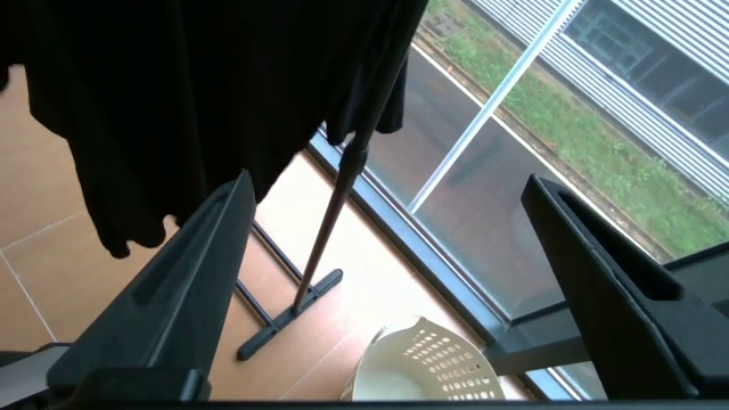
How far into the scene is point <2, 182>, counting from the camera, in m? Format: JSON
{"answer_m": 1.05}
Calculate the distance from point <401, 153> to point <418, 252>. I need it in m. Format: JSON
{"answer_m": 0.37}
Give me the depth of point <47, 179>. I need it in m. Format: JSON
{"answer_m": 1.09}
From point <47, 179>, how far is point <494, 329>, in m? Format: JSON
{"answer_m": 1.51}
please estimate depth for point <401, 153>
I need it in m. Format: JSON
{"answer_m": 1.36}
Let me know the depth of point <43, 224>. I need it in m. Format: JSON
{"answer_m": 1.03}
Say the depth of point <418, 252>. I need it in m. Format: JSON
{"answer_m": 1.33}
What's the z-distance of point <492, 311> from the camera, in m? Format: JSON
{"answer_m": 1.29}
